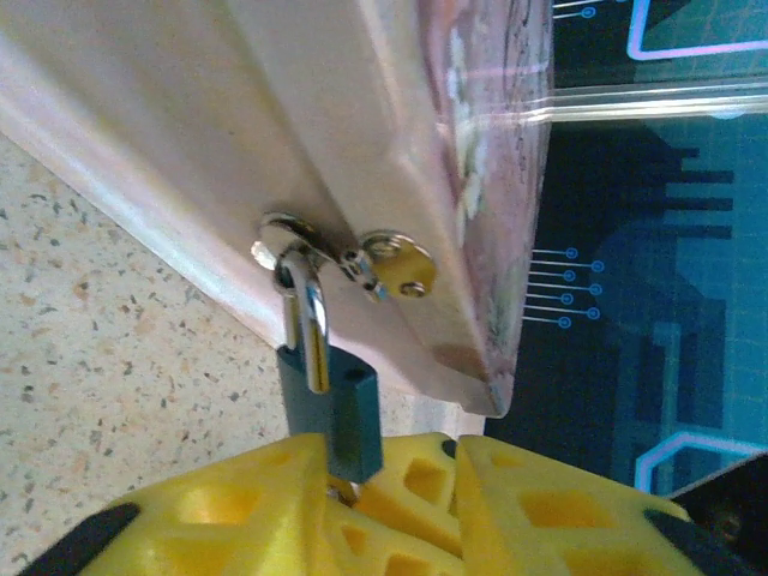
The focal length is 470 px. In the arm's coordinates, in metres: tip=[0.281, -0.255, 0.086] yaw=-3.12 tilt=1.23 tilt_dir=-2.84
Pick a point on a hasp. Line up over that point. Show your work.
Hasp: pixel (390, 267)
Spot straight below the gripper: (359, 452)
Offset right in the picture: about 0.001 m
Offset up in the picture: about 0.038 m
Picture right, in the arm's axes = (cos(yaw), sin(yaw)) = (cos(-3.12), sin(-3.12)) = (-1.000, -0.022)
Picture up, in the arm's axes = (-sin(yaw), cos(yaw)) = (0.022, -1.000)
Move = offset right * picture right + offset up * picture up = 0.001 * (-1.000, -0.022) + 0.038 * (0.022, -1.000) = (0.000, -0.038) m
New position = tip + move = (0.281, -0.255) + (0.000, -0.038) = (0.281, -0.293) m
Distance to move = sqrt(0.000^2 + (-0.038)^2) = 0.038 m
Already lined up (within 0.02 m)? 0.038 >= 0.02, so no
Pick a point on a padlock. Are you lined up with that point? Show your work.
Padlock: pixel (333, 408)
Spot straight below the gripper: (359, 452)
Offset right in the picture: about 0.000 m
Offset up in the picture: about 0.008 m
Picture right, in the arm's axes = (cos(yaw), sin(yaw)) = (cos(-3.12), sin(-3.12)) = (-1.000, -0.022)
Picture up, in the arm's axes = (-sin(yaw), cos(yaw)) = (0.022, -1.000)
Move = offset right * picture right + offset up * picture up = 0.000 * (-1.000, -0.022) + 0.008 * (0.022, -1.000) = (0.000, -0.008) m
New position = tip + move = (0.281, -0.255) + (0.000, -0.008) = (0.281, -0.263) m
Distance to move = sqrt(0.000^2 + (-0.008)^2) = 0.008 m
Lined up (within 0.02 m)? 0.008 < 0.02, so yes
